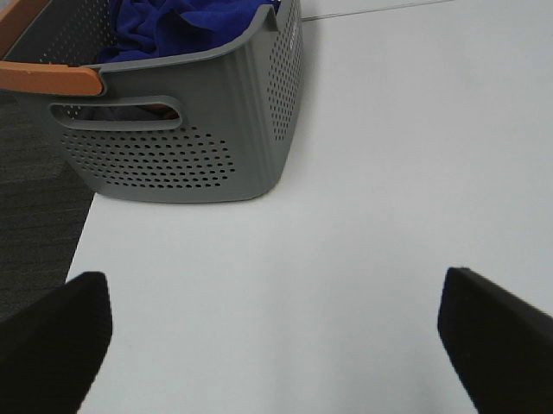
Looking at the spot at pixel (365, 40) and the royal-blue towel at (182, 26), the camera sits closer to the royal-blue towel at (182, 26).
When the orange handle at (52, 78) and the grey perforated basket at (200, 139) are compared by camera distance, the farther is the grey perforated basket.
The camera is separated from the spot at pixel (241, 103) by 0.360 meters.
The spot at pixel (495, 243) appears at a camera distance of 0.398 meters.
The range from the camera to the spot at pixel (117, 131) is 0.391 meters.
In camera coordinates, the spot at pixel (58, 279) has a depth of 1.317 meters.
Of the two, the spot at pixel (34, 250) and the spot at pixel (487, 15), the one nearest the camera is the spot at pixel (487, 15).
